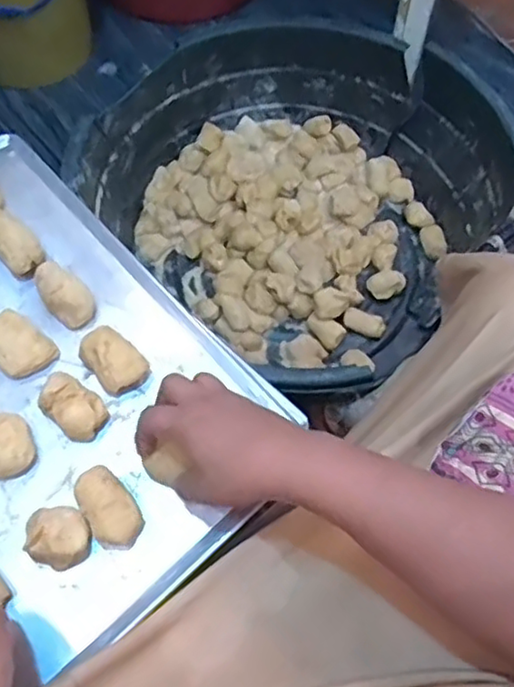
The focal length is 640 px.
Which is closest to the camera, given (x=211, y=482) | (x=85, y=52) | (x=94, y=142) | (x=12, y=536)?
(x=211, y=482)

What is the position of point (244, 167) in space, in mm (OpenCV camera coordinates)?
(-21, -302, 1085)

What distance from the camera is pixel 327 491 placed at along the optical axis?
1.314 ft

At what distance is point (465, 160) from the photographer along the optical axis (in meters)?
0.99

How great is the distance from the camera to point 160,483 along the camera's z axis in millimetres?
506

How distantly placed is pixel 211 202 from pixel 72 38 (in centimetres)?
41.2

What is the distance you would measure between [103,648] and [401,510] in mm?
239

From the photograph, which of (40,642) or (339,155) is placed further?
(339,155)

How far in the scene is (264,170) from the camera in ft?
3.55

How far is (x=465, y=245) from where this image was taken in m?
0.96

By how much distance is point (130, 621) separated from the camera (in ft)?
1.54

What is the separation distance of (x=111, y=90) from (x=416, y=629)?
1081 millimetres

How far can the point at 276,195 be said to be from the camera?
3.455 ft

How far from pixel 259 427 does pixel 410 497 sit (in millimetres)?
110

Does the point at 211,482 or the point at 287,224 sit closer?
the point at 211,482

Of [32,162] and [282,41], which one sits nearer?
[32,162]

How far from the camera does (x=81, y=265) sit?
23.37 inches

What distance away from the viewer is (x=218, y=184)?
103.3cm

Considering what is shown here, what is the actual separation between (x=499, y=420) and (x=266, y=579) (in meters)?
0.21

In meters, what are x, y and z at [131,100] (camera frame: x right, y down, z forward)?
(-0.185, -0.358, 0.931)

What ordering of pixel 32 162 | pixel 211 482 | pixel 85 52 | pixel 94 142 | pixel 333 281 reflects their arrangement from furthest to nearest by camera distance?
pixel 85 52 > pixel 333 281 > pixel 94 142 > pixel 32 162 > pixel 211 482

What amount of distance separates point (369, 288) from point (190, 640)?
2.145 feet

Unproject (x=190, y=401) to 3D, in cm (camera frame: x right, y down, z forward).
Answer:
(-4.8, 4.1, 45.9)
